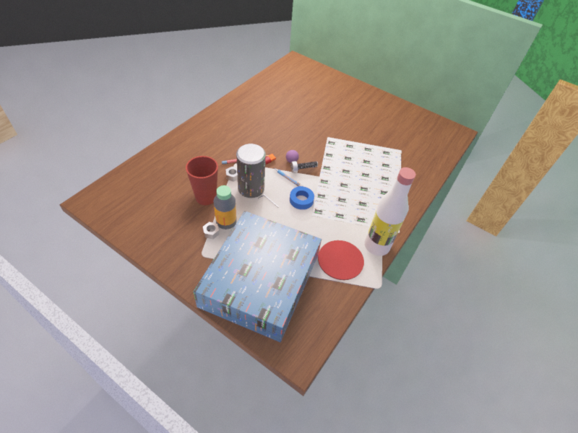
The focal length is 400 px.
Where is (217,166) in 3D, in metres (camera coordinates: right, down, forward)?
(-0.161, -0.112, 0.901)

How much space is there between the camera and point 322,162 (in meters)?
1.080

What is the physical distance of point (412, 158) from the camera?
1120 mm

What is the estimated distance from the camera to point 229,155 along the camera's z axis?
1.075m

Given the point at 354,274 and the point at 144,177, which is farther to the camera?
the point at 144,177

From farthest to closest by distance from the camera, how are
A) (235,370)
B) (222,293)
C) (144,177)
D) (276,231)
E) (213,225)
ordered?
1. (235,370)
2. (144,177)
3. (213,225)
4. (276,231)
5. (222,293)

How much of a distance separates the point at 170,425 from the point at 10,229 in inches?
75.99

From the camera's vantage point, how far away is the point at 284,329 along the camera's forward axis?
74.3cm

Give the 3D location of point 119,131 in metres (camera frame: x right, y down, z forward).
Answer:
(-1.041, -0.522, 2.475)

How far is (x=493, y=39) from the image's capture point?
1.038 m

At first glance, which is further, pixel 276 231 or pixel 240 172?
pixel 240 172

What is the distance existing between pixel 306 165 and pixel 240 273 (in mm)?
386

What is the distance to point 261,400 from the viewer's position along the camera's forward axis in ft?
5.124

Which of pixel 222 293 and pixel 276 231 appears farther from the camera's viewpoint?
pixel 276 231

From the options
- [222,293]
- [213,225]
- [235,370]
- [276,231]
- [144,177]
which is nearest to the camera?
[222,293]

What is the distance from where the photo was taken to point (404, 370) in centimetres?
167.3

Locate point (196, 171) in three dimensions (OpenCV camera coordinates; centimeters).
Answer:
(-21.5, -10.5, 93.8)

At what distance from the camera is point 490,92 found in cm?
112.3

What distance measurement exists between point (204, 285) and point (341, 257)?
30.6cm

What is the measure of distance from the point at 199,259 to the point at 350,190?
414 mm

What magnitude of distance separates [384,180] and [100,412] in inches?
52.52

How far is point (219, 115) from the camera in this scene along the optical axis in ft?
3.871

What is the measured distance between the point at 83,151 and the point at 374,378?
1.989m
